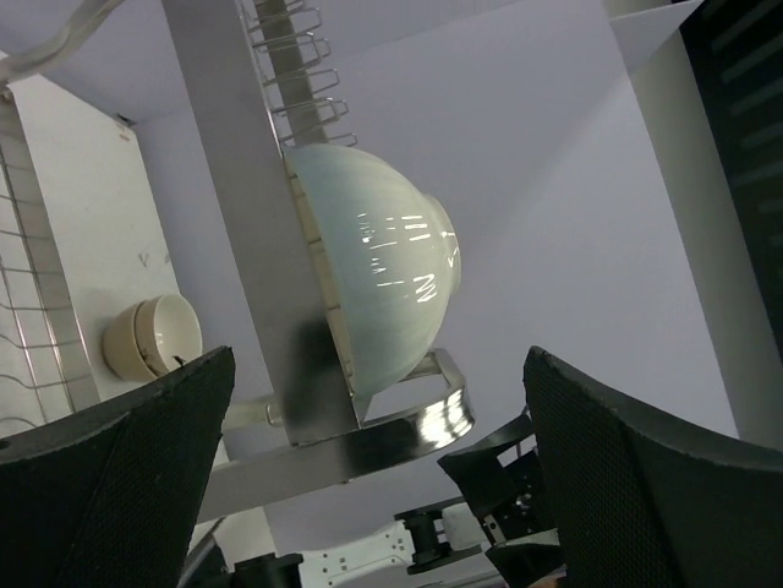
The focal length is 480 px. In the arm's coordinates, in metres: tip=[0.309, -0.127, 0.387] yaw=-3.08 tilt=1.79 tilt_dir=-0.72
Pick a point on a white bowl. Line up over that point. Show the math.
White bowl: pixel (382, 279)
Going straight down, the gripper lands: left of the image
Offset right in the image ~ -0.027 m (measured in the arm's xy plane; from this camera angle, the point appears right of the landing spot)
Offset up in the image ~ 0.027 m
Image right, in the arm's axes = (cos(yaw), sin(yaw)) = (cos(-3.08), sin(-3.08)) = (-0.998, -0.062)
Image up, in the arm's axes = (-sin(yaw), cos(yaw)) = (0.062, -0.998)
Move = offset right * image right + offset up * image up = -0.027 * (-0.998, -0.062) + 0.027 * (0.062, -0.998) = (0.029, -0.025) m
Target = tip + move = (0.309, -0.127) + (0.029, -0.025) = (0.338, -0.152) m
Distance to move = sqrt(0.029**2 + (-0.025)**2) = 0.038 m
Already lined up (within 0.02 m)? 0.038 >= 0.02, so no
